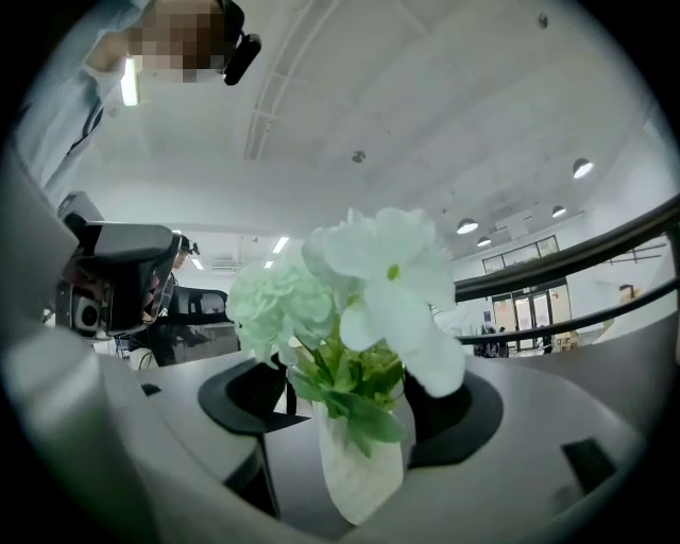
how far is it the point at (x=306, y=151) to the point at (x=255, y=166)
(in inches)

About 36.2 inches.

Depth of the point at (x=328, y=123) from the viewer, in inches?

About 78.7 inches.

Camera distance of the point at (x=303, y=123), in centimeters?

Maybe 192.1 centimeters.

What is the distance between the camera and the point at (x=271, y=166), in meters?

Roughly 2.331 meters.

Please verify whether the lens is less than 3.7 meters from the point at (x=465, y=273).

no

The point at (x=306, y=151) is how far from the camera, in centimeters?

243.1 centimeters from the camera.

